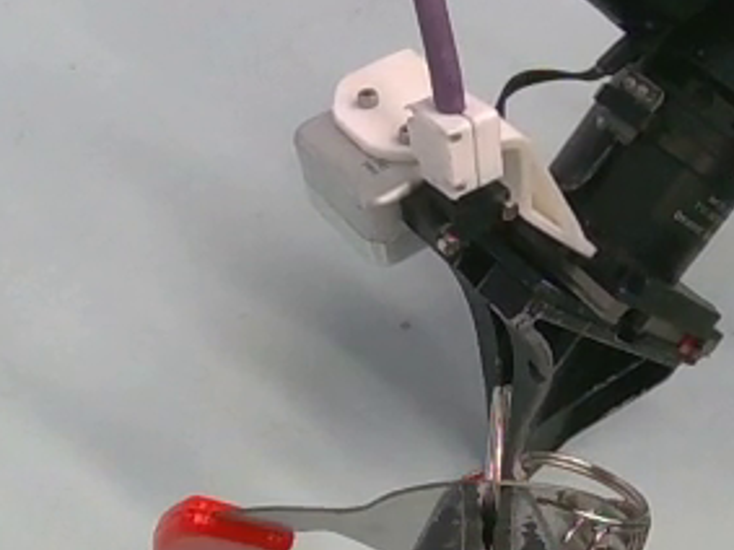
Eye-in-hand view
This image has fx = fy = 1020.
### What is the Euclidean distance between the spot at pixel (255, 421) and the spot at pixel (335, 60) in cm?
approximately 20.5 cm

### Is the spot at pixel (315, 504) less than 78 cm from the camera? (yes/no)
yes

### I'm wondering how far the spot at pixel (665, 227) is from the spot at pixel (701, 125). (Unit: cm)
approximately 3.2 cm

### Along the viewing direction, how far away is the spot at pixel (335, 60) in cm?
approximately 52.6 cm

